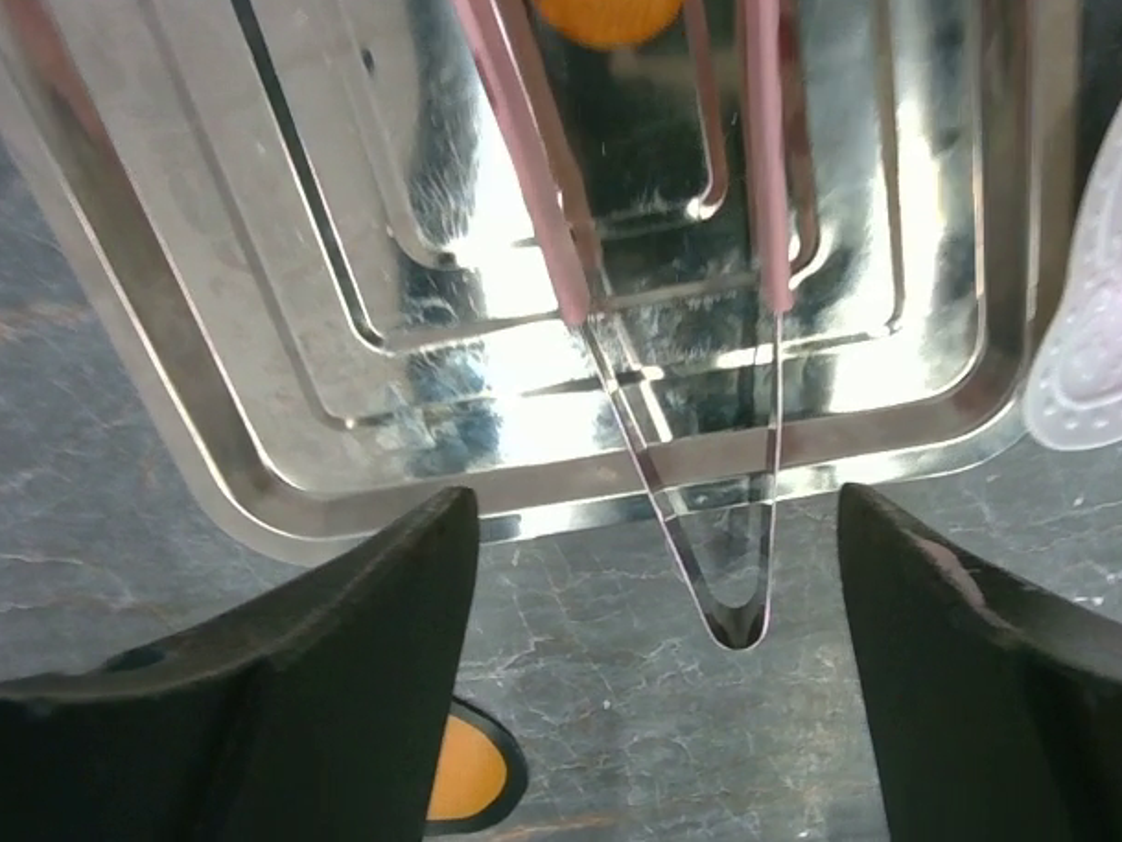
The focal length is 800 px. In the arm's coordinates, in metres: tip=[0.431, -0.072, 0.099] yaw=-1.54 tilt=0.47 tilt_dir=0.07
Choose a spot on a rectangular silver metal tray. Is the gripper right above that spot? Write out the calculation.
Rectangular silver metal tray: at (236, 104)
Where the gripper would land: (662, 345)
Gap right in the picture: about -0.108 m
Gap up in the picture: about 0.066 m
Picture right, in the arm's axes = (cos(yaw), sin(yaw)) = (cos(-1.54), sin(-1.54)) = (0.031, -1.000)
Picture up, in the arm's axes = (-sin(yaw), cos(yaw)) = (1.000, 0.031)
Move = gap right * picture right + gap up * picture up = -0.108 * (0.031, -1.000) + 0.066 * (1.000, 0.031) = (0.063, 0.110) m
Goal = tip + move = (0.431, -0.072) + (0.063, 0.110) = (0.494, 0.038) m
Length of the move = sqrt(0.063^2 + 0.110^2) = 0.127 m
Lined up (within 0.02 m)? 0.127 >= 0.02, so no
